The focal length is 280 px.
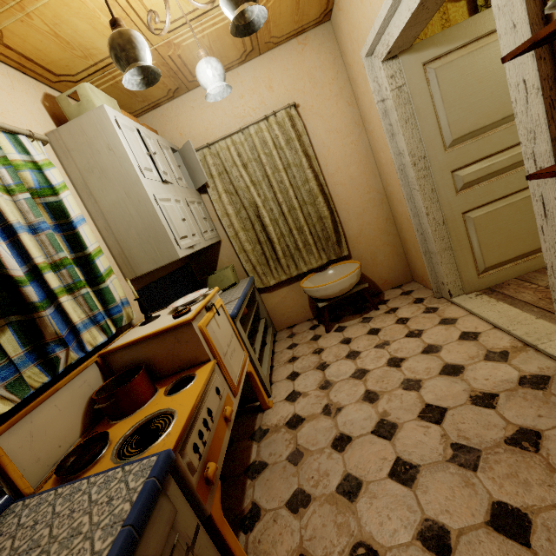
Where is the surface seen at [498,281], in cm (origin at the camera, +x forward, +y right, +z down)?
(251, 199, 4)

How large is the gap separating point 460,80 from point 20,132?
3.00 meters

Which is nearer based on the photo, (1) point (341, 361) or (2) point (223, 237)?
(1) point (341, 361)

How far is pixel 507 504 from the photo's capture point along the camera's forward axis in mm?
1089

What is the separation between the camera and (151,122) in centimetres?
308

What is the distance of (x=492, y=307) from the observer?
224cm

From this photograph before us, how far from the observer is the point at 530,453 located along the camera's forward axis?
1.22 meters

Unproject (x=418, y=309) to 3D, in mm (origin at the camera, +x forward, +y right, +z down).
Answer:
(2713, 1369, 309)

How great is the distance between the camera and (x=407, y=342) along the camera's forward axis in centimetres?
229

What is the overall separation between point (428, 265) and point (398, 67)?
1.68m

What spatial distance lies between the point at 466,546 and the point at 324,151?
3.17m

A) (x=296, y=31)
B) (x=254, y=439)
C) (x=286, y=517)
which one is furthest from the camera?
(x=296, y=31)

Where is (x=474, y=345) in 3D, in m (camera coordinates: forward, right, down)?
(1.96, 1.39, 0.47)

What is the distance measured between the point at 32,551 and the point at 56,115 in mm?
2568

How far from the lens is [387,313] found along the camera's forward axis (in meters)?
2.89

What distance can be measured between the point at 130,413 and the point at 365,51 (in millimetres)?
2987

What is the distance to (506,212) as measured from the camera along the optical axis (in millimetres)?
2367

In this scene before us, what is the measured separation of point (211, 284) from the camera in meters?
3.12

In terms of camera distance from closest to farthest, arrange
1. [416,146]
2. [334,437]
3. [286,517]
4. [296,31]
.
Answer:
1. [286,517]
2. [334,437]
3. [416,146]
4. [296,31]

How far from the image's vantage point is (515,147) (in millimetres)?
2266

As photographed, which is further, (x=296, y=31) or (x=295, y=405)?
(x=296, y=31)

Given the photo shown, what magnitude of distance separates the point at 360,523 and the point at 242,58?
375 centimetres

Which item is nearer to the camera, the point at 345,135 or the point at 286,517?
the point at 286,517
